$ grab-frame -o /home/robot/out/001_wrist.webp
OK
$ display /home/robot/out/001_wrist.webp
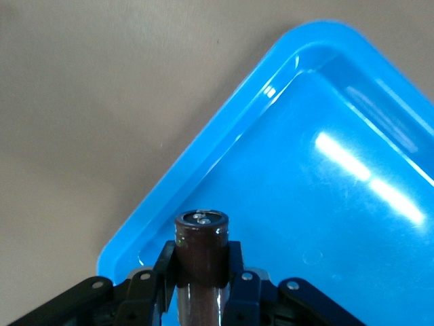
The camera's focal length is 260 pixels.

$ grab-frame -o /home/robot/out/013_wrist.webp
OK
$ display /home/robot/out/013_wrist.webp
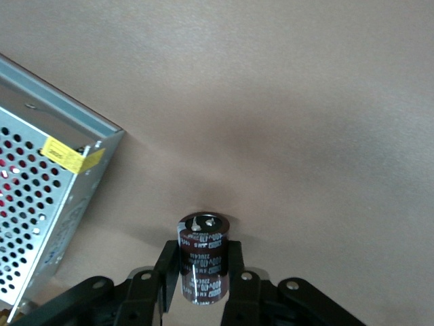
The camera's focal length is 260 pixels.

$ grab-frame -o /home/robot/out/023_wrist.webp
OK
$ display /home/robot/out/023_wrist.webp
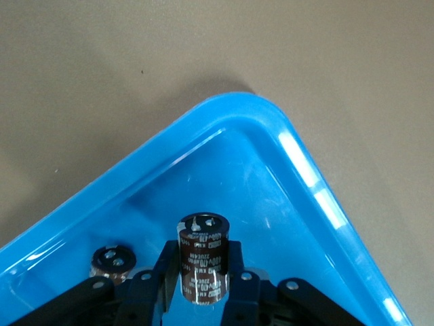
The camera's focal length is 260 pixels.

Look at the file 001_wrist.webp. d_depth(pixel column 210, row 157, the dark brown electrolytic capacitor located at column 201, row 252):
5 centimeters
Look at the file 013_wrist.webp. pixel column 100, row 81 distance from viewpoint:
14 centimeters
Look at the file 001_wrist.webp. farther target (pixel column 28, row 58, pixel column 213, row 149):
pixel column 28, row 58
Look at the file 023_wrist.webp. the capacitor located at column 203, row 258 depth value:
14 centimeters
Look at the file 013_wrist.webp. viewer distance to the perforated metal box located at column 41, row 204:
13 centimeters
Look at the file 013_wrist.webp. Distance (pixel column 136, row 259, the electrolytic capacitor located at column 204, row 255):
6 centimeters
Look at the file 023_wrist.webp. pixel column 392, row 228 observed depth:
20 centimeters
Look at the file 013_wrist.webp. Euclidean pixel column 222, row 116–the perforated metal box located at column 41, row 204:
10 centimeters
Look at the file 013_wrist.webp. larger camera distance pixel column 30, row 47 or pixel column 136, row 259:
pixel column 136, row 259
